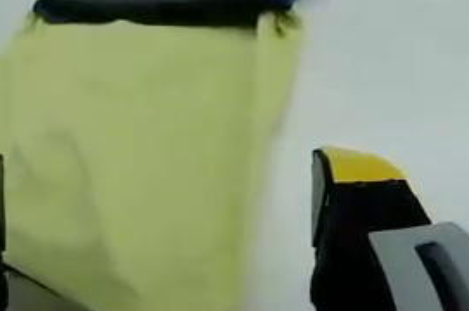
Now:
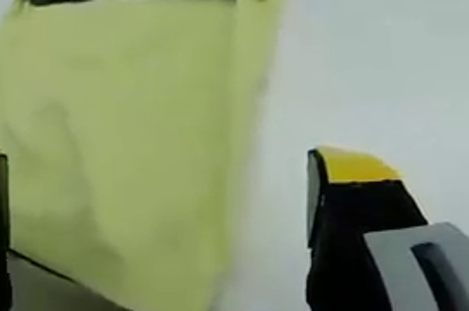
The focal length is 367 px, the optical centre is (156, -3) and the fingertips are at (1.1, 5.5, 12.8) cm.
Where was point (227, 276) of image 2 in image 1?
[237, 309]
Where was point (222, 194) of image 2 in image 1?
[236, 230]
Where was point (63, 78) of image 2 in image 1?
[76, 103]
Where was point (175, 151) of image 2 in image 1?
[190, 185]
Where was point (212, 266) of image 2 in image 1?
[222, 299]
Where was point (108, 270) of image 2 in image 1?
[119, 300]
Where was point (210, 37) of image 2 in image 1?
[227, 70]
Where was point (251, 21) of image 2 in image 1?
[271, 58]
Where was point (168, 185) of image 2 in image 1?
[182, 220]
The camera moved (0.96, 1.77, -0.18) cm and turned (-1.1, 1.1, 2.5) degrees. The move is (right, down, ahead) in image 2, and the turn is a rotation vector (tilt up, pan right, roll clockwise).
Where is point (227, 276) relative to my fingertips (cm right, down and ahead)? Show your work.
Match in image 1: (237, 309)
Lens distortion: too large to triangulate
Estimated depth ≈ 13.1 cm
Right of the camera ≈ 3.3 cm
Down from the camera ≈ 13.0 cm
From the fingertips = (right, down, depth) - fingertips = (3.3, 13.0, 13.1) - (1.1, 5.5, 12.8) = (2.2, 7.5, 0.3) cm
Is that point where the fingertips would close? no
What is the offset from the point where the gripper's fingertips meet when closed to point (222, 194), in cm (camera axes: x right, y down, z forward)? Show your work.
Match in image 1: (236, 230)
Lens distortion: too large to triangulate
Estimated depth ≈ 16.3 cm
Right of the camera ≈ 3.3 cm
Down from the camera ≈ 9.9 cm
From the fingertips = (right, down, depth) - fingertips = (3.3, 9.9, 16.3) - (1.1, 5.5, 12.8) = (2.2, 4.4, 3.5) cm
Is that point where the fingertips would close? no
